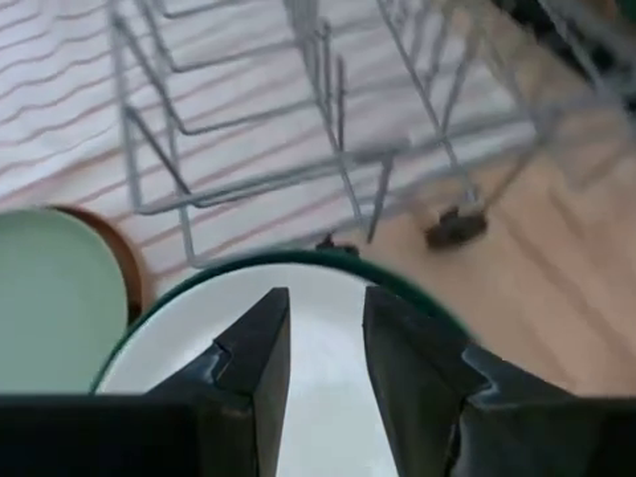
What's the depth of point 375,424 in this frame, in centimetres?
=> ~27.7 cm
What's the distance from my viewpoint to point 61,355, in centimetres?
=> ~30.1 cm
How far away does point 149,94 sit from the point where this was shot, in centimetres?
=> ~39.8 cm
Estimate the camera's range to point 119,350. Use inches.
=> ~9.7 in
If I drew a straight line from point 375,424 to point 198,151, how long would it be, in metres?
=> ~0.261 m
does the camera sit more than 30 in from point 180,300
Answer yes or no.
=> no
